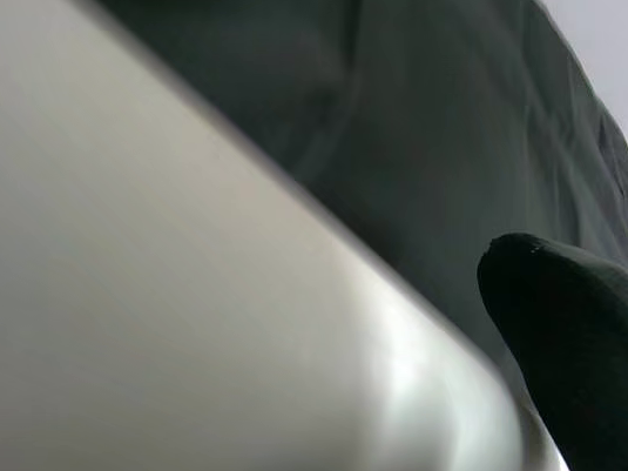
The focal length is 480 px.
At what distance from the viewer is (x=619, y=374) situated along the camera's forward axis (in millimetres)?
66

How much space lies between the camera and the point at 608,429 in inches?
2.57

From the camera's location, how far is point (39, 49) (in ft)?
0.342

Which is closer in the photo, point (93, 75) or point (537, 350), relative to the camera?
point (537, 350)

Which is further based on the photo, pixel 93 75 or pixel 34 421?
pixel 93 75

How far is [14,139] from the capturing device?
0.096m

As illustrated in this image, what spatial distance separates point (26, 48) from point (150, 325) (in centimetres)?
6.7

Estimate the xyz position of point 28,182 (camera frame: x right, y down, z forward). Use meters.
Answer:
(-0.058, -0.011, 0.095)

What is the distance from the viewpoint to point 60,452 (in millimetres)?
78

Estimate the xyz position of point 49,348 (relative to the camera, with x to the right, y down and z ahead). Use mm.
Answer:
(-49, 21, 87)

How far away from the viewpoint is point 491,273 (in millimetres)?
93

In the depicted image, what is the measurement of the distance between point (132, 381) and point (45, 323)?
0.064 ft

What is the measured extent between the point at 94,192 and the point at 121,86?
28mm

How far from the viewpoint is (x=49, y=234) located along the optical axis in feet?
0.309

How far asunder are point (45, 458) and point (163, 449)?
20mm

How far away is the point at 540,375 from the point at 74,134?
10.2 centimetres

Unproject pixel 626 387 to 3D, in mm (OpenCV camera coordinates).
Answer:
(42, 20, 65)

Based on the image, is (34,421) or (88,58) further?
(88,58)

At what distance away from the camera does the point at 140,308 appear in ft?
0.326

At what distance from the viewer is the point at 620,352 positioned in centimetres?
6.7

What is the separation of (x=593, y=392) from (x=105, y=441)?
7.8 centimetres
